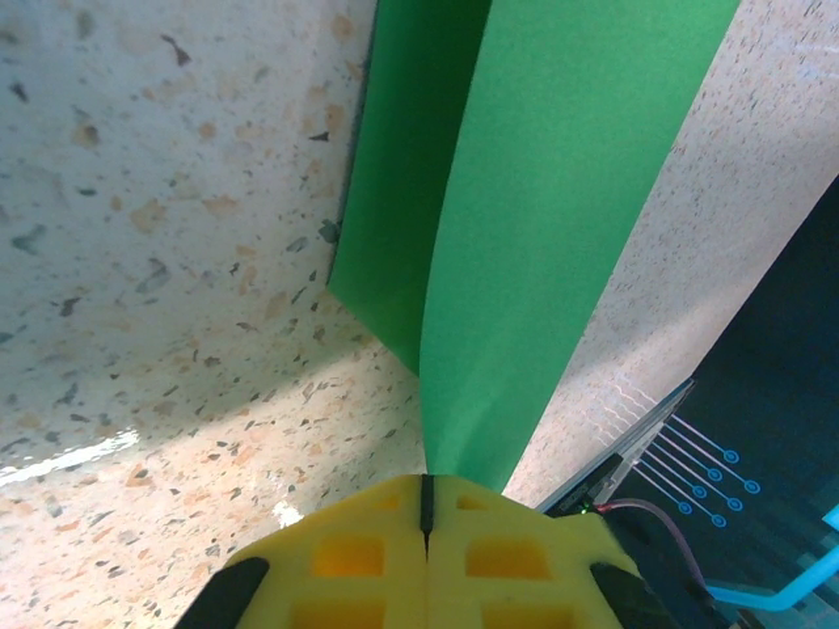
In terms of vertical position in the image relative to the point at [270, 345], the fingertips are further down.
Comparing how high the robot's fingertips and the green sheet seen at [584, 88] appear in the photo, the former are lower.
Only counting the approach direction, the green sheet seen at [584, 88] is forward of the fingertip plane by 3.2 cm.
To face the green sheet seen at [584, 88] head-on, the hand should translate 2.8 cm to the right and 6.8 cm up.
